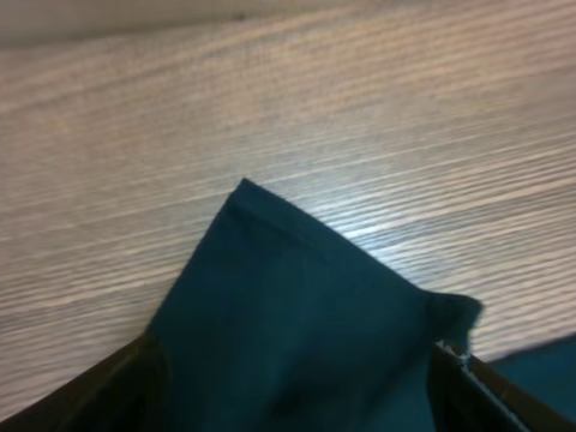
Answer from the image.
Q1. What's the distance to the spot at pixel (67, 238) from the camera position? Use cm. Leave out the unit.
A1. 22.0

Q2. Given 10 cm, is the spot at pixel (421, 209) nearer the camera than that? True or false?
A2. false

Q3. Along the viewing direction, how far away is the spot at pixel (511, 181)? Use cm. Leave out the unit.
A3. 24.6

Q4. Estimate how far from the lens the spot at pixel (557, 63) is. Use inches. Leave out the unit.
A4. 10.8

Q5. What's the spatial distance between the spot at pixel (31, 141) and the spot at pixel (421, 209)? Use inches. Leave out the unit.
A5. 9.4

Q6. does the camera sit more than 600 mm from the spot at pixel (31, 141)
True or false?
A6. false

